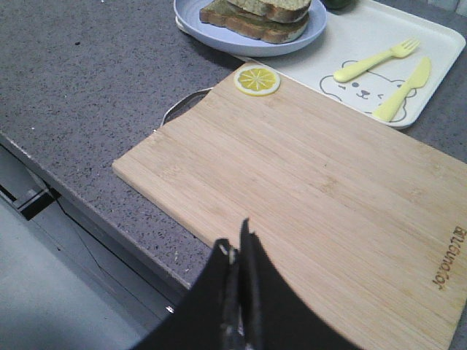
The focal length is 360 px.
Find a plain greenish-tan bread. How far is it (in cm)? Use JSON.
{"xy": [220, 14], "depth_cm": 51.5}
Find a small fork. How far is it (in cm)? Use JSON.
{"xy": [399, 51], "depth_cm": 52.2}
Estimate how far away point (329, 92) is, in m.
0.469
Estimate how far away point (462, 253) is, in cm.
31.6
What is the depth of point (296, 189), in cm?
35.4
